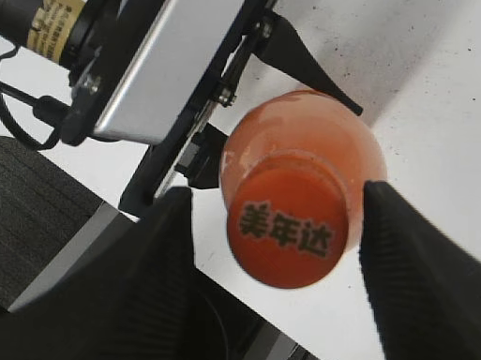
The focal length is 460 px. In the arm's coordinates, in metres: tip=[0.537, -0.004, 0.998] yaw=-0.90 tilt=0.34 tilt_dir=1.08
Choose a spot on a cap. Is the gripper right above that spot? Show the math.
Cap: pixel (287, 230)
Where the gripper would land: (278, 219)
Gap right in the picture ~ 0.003 m
Gap up in the picture ~ 0.003 m
Picture right, in the arm's axes = (cos(yaw), sin(yaw)) = (cos(-0.90), sin(-0.90)) = (0.622, -0.783)
Picture up, in the arm's axes = (-sin(yaw), cos(yaw)) = (0.783, 0.622)
Move = gap right * picture right + gap up * picture up = 0.003 * (0.622, -0.783) + 0.003 * (0.783, 0.622) = (0.004, 0.000) m
Target = tip + move = (0.537, -0.004) + (0.004, 0.000) = (0.541, -0.004) m
Distance to move = sqrt(0.004**2 + 0.000**2) = 0.004 m
Lined up (within 0.02 m)? 0.004 < 0.02, so yes
